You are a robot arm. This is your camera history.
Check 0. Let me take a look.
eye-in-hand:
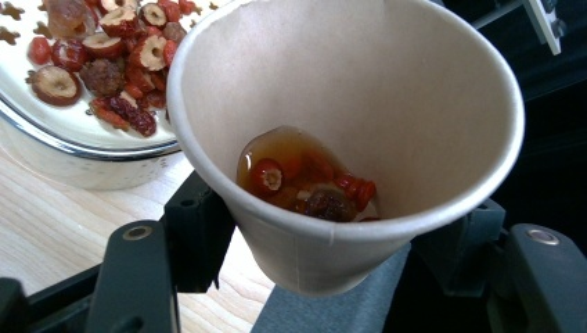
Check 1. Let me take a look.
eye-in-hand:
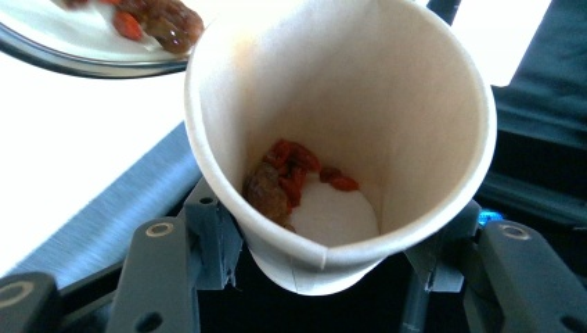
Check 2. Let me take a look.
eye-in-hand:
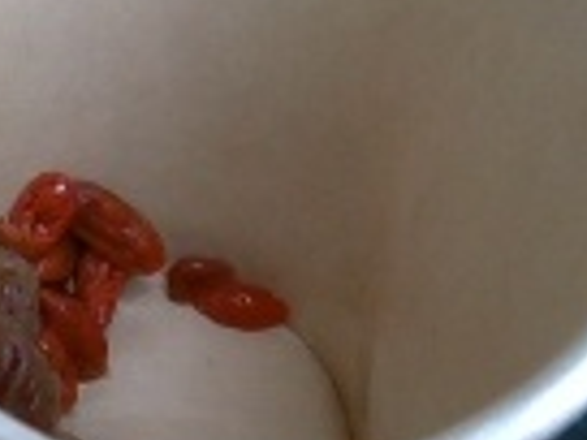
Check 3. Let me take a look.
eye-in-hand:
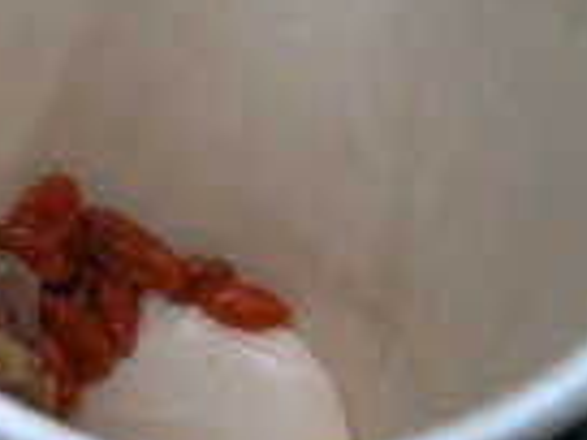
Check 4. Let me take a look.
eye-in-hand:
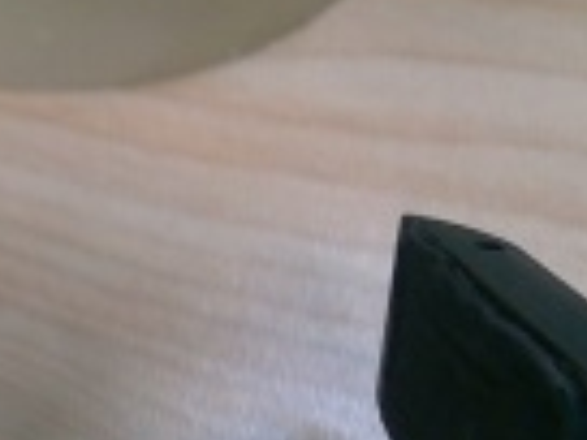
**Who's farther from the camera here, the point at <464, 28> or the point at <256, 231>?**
The point at <464, 28>

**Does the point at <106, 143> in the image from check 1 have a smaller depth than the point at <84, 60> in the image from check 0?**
Nope

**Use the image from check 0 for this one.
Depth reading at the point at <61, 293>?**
6.2 cm

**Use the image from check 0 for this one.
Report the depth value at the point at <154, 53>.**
13.1 cm

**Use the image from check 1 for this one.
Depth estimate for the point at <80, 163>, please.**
22.0 cm

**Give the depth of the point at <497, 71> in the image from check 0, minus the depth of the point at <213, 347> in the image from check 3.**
-7.5 cm

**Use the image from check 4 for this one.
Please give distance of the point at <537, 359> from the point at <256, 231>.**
6.5 cm

